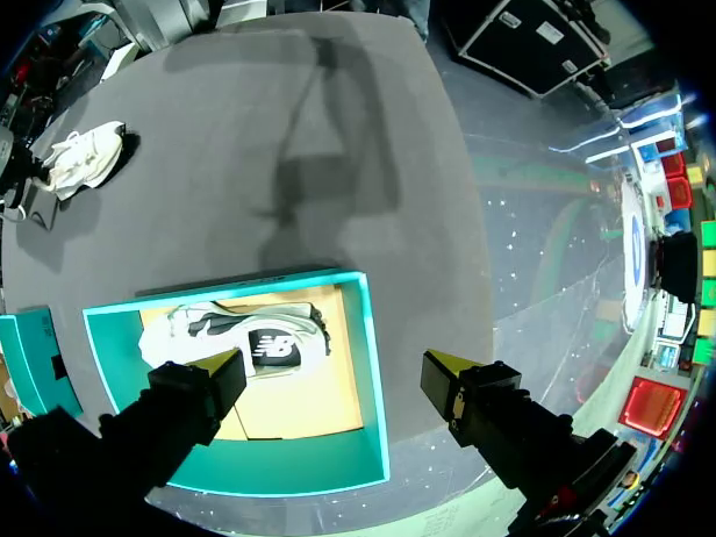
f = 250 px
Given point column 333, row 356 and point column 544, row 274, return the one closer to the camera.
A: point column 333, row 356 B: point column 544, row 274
A: point column 333, row 356
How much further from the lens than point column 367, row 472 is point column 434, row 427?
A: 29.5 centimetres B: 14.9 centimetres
B: 14.9 centimetres
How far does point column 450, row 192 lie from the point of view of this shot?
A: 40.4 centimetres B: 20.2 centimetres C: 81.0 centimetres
A: 40.4 centimetres
